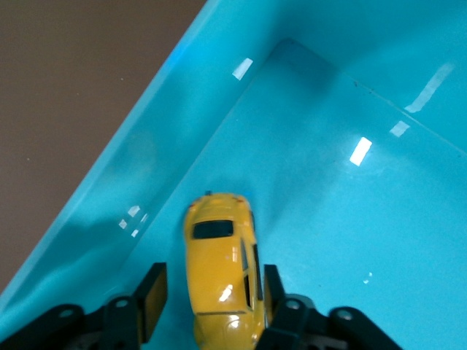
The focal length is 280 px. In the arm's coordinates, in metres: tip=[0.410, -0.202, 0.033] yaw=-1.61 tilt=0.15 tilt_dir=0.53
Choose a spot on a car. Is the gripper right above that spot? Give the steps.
Car: at (222, 273)
Where the gripper would land: (216, 278)
Offset right in the picture ≈ 0.004 m
Offset up in the picture ≈ 0.003 m
Picture right, in the arm's axes = (cos(yaw), sin(yaw)) = (cos(-1.61), sin(-1.61)) = (-0.039, -0.999)
Picture up, in the arm's axes = (-sin(yaw), cos(yaw)) = (0.999, -0.039)
Move = offset right × picture right + offset up × picture up = 0.004 × (-0.039, -0.999) + 0.003 × (0.999, -0.039) = (0.003, -0.004) m
New position = tip + move = (0.410, -0.202) + (0.003, -0.004) = (0.413, -0.206) m
Distance to move = √(0.003² + (-0.004)²) = 0.005 m
Lined up (within 0.02 m)? 0.005 < 0.02, so yes
